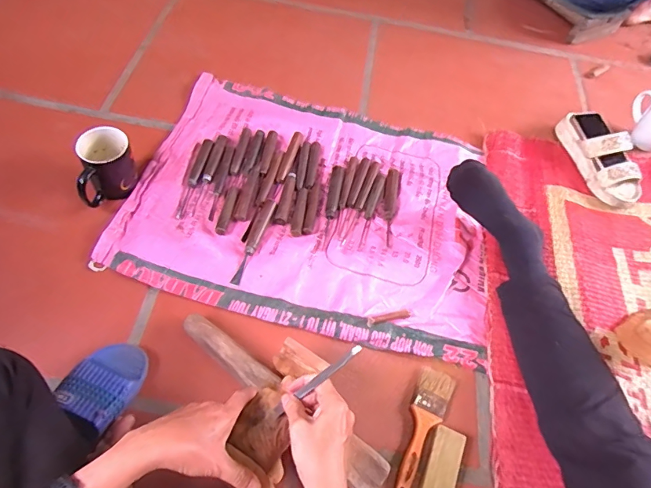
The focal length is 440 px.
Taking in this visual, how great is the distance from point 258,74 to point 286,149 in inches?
12.33

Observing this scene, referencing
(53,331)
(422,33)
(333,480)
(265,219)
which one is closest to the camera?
(333,480)

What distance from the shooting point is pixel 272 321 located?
0.659m

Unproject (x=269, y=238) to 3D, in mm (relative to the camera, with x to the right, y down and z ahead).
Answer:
(-96, -9, 737)

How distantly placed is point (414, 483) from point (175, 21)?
1.021m

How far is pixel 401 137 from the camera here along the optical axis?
92.2 cm

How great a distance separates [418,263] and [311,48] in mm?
678

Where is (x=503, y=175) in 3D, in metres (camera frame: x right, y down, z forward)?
(0.345, -0.133, 0.887)

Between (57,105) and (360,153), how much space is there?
602 mm

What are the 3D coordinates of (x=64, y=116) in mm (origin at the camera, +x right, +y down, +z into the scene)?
(-488, -238, 783)

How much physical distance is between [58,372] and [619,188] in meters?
1.025

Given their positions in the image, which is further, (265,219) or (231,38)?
(231,38)

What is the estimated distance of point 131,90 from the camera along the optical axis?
87.6 cm

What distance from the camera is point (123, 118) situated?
2.707 ft

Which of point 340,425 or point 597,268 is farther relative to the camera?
point 597,268

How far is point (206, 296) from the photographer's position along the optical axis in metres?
0.668

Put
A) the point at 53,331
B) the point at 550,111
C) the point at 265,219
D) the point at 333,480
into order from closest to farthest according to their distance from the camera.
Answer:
1. the point at 333,480
2. the point at 53,331
3. the point at 265,219
4. the point at 550,111

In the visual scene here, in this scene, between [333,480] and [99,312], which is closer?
[333,480]

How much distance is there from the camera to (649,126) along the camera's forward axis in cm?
97.9

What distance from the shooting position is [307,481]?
435 millimetres

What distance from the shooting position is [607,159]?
2.977 ft

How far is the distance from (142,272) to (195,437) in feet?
1.042

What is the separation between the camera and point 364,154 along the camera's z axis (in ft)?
2.877
